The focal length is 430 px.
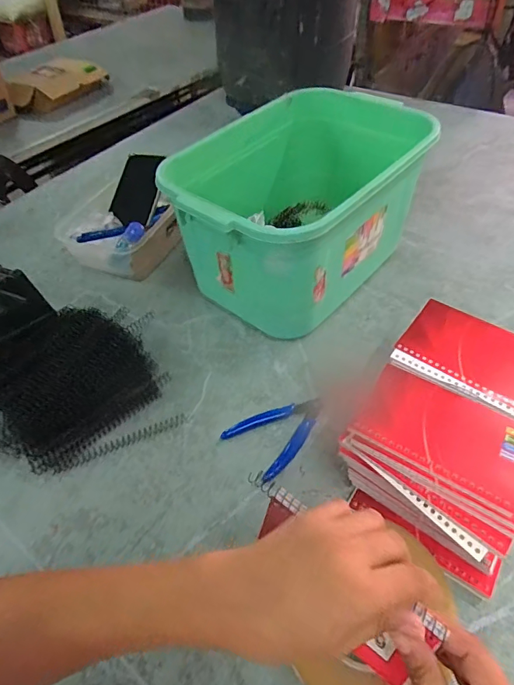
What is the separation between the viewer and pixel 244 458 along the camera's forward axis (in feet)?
1.54

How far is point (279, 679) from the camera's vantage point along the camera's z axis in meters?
0.35

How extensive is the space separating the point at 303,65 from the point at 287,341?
698mm

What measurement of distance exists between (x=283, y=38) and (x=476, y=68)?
4.208 ft

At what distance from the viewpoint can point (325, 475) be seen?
457mm

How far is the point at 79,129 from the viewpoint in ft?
5.26

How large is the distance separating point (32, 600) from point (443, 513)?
29.2 centimetres

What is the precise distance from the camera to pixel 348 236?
1.672 ft

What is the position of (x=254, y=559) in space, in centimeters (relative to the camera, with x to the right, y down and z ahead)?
(-0.1, 12.3, 24.8)

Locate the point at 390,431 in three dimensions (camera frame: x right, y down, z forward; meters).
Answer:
(0.112, 0.074, 0.362)

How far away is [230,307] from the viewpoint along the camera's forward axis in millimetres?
592

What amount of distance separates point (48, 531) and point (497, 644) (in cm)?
42.1

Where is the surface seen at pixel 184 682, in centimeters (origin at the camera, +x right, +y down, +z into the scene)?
(-5.9, 27.7, 36.0)

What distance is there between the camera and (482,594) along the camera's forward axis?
1.220ft

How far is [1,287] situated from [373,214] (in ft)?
1.66

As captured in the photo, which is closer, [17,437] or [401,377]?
[401,377]

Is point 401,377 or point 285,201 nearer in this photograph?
point 401,377

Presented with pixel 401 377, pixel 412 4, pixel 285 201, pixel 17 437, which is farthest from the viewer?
pixel 412 4

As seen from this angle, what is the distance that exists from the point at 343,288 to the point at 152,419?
0.30m

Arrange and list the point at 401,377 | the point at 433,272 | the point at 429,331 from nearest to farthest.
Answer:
the point at 401,377 < the point at 429,331 < the point at 433,272

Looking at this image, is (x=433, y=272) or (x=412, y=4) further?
(x=412, y=4)

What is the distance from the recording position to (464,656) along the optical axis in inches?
9.97

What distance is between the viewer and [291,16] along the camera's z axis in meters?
0.87
